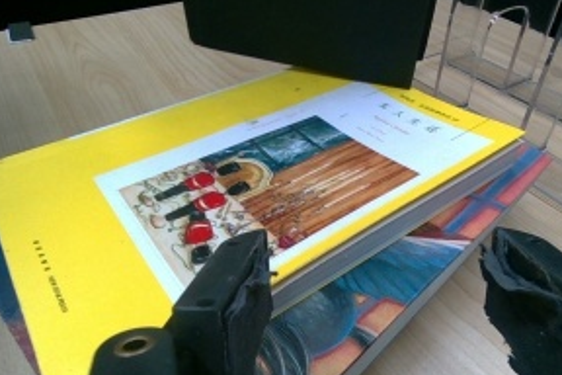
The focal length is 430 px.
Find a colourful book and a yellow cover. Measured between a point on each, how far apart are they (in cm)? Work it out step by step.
Colourful book: at (307, 155), depth ≈ 20.4 cm
Yellow cover: at (94, 291), depth ≈ 14.7 cm
Difference across the image ≈ 9.0 cm
Depth difference = 20.4 - 14.7 = 5.7 cm
Total distance = √(difference across the image² + depth difference²) = √(9.0² + 5.7²) = 10.7 cm
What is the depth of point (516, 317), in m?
0.084
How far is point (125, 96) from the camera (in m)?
0.363
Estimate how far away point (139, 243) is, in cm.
16.3
